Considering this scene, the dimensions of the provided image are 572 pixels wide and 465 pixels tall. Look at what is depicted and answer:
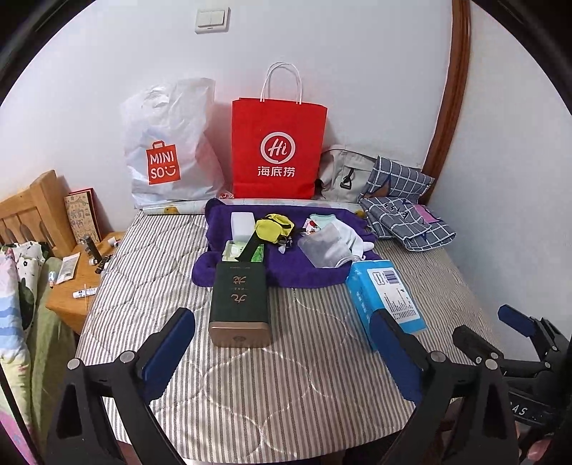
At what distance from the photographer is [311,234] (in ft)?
1.550

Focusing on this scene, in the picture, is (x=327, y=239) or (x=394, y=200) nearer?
(x=327, y=239)

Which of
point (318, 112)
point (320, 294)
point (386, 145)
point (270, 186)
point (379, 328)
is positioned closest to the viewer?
point (379, 328)

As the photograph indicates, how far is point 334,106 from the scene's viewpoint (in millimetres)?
538

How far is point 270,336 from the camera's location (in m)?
0.282

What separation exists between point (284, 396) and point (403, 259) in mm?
418

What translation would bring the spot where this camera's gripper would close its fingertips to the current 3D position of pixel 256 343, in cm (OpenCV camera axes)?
(-3.7, 9.9, 15.9)

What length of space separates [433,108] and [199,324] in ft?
3.119

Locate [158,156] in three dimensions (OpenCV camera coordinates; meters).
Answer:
(-0.290, -0.214, 0.423)

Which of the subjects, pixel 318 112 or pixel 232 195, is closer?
pixel 318 112

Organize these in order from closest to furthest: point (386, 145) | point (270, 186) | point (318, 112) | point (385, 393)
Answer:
point (385, 393)
point (318, 112)
point (270, 186)
point (386, 145)

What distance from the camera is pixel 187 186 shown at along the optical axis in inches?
18.98

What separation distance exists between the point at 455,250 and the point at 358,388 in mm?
655

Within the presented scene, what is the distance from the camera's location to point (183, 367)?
261mm

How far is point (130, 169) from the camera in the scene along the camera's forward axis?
17.18 inches

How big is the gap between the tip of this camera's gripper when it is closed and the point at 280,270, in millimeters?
244

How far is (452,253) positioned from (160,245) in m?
0.917

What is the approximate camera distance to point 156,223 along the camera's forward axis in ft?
1.591

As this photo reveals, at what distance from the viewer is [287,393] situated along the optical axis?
0.256 metres

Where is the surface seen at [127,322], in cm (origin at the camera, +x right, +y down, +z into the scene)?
(-26.6, 12.7, 29.2)

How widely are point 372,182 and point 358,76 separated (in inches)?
13.28

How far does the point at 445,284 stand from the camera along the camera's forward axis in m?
0.441

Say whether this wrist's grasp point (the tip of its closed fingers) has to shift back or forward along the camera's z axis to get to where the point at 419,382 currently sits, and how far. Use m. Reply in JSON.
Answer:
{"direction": "back", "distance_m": 0.074}

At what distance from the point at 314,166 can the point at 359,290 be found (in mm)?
350

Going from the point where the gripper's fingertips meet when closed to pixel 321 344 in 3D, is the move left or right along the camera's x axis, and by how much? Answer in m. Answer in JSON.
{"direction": "right", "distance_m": 0.061}

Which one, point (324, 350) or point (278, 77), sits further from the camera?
point (278, 77)

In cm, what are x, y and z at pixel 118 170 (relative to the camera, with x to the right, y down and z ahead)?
(-54.8, -25.9, 55.0)
